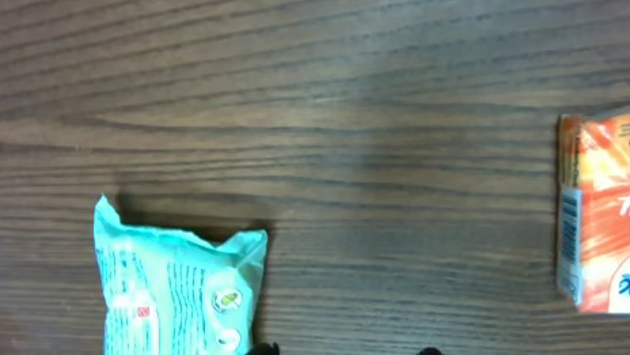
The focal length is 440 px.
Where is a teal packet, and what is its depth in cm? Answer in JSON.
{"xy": [181, 282], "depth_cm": 18.9}
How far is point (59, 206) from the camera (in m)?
0.214
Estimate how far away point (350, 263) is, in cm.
20.1
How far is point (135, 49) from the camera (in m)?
0.191
